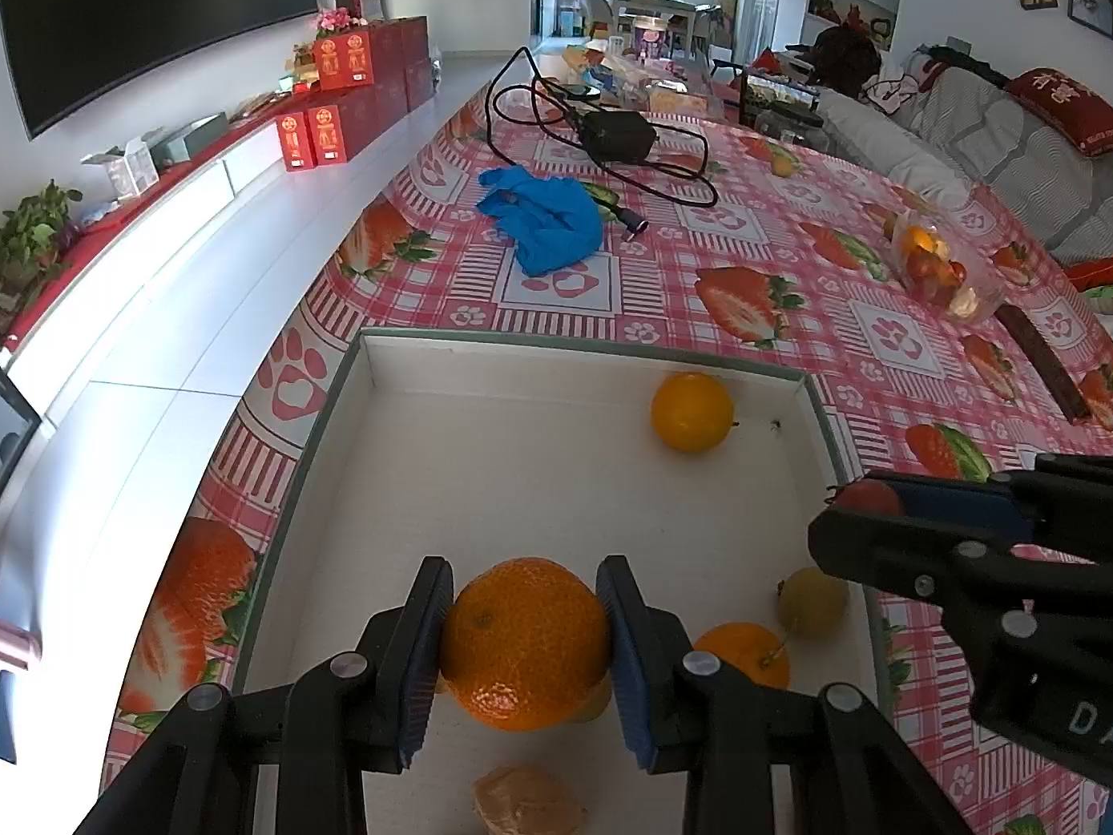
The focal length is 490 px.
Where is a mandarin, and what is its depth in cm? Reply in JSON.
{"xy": [523, 643], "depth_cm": 8.9}
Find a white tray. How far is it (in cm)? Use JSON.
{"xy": [584, 359], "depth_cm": 21.0}
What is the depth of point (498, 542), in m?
0.184
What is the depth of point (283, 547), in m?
0.151
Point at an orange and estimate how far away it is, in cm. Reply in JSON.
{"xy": [692, 413], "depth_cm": 19.3}
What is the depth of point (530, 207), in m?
0.326
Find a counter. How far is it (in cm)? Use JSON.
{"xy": [775, 237], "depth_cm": 34.3}
